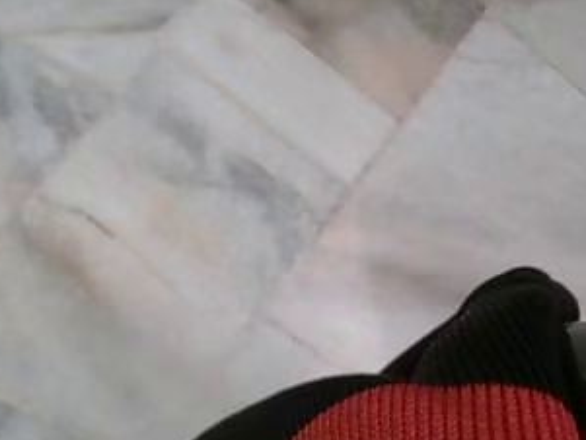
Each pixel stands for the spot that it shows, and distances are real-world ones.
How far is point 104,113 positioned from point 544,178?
50.8 cm

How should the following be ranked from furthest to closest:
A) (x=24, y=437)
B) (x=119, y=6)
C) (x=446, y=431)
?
(x=119, y=6) > (x=24, y=437) > (x=446, y=431)

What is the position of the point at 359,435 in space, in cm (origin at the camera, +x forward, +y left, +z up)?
(6.6, -0.6, -1.8)

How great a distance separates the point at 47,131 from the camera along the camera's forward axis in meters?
0.92

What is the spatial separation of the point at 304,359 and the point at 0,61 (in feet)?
1.60

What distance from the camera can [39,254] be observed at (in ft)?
2.78

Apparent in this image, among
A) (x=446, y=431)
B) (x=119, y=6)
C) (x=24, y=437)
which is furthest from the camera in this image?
(x=119, y=6)

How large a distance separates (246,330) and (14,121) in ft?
1.15

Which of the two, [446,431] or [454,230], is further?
[454,230]

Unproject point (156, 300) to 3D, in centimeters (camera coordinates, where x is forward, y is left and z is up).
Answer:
(82.7, 13.5, -8.3)

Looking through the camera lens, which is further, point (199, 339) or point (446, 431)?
point (199, 339)

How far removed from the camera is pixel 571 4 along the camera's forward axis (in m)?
1.06

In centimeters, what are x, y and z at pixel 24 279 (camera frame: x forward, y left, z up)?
(83.4, 26.4, -6.2)

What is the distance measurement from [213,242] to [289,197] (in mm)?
98

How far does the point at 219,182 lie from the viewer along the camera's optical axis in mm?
897

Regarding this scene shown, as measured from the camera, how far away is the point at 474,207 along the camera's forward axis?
0.90 meters

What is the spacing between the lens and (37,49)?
0.97 m

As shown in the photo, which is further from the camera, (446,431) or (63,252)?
(63,252)

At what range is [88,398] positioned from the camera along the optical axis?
0.78 metres

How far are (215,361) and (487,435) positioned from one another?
2.476 feet

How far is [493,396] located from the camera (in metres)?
0.06

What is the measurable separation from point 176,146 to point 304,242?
182 millimetres

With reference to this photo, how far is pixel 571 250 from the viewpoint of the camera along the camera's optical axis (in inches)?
34.43
